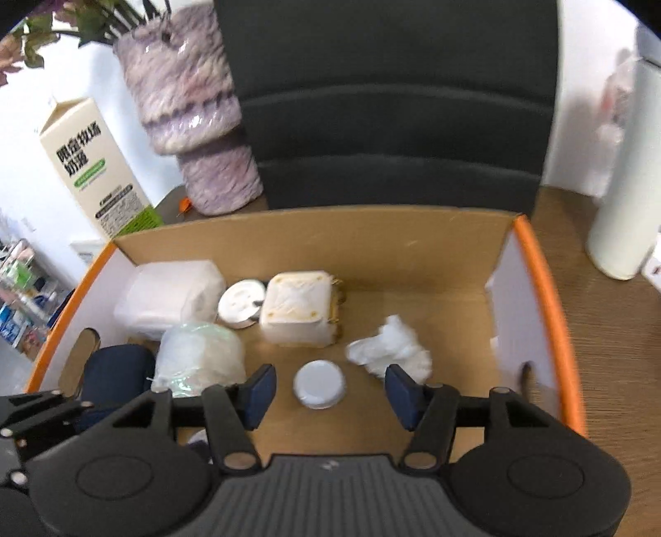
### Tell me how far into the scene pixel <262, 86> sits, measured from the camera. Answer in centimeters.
20.0

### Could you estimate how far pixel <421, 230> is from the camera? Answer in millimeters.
175

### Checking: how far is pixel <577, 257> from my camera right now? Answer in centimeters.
20.7

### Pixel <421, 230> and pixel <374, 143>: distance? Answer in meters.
0.098

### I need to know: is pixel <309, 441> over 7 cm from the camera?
Yes

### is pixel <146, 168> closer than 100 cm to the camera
Yes

